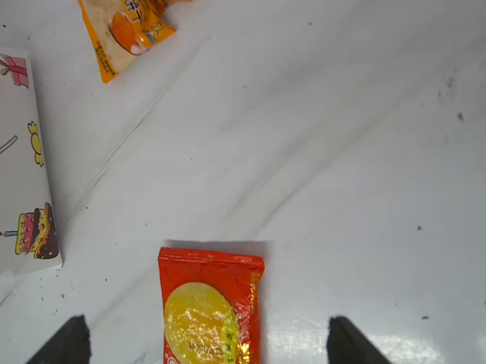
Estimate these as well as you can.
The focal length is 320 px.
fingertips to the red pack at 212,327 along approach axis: 3.4 inches
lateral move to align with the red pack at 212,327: right by 0.3 inches
